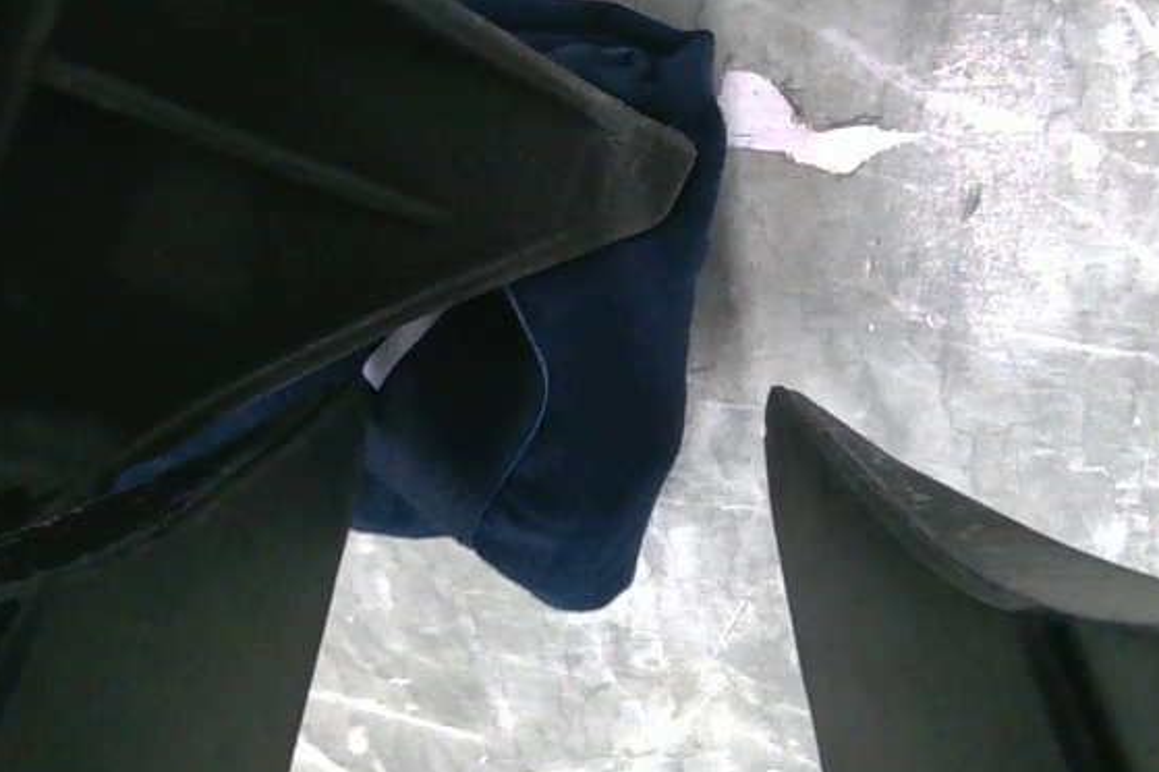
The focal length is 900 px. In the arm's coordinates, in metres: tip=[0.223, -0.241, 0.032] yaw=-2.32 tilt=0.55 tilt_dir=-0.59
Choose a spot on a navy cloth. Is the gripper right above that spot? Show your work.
Navy cloth: at (531, 403)
Spot straight below the gripper: (562, 405)
Gap right in the image ≈ -0.004 m
Gap up in the image ≈ 0.004 m
Image right, in the arm's axes = (cos(yaw), sin(yaw)) = (cos(-2.32), sin(-2.32)) = (-0.681, -0.732)
Image up, in the arm's axes = (-sin(yaw), cos(yaw)) = (0.732, -0.681)
Move = gap right × image right + gap up × image up = -0.004 × (-0.681, -0.732) + 0.004 × (0.732, -0.681) = (0.006, 0.000) m
New position = tip + move = (0.223, -0.241) + (0.006, 0.000) = (0.229, -0.241) m
Length of the move = √(0.006² + 0.000²) = 0.006 m
Lined up (within 0.02 m)? 0.006 < 0.02, so yes
